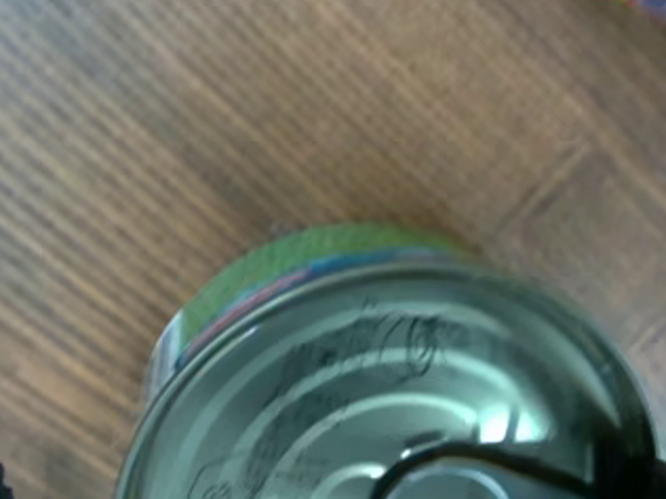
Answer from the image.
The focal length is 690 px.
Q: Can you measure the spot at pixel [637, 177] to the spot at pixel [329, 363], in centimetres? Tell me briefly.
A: Around 7.2 cm, point to point.
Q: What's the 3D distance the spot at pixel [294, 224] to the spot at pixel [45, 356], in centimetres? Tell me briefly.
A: About 4.6 cm.
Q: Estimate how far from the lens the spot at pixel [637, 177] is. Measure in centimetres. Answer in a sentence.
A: It's 12.2 cm away.
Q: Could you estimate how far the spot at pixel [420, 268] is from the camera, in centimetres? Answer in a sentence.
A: Its depth is about 8.4 cm.
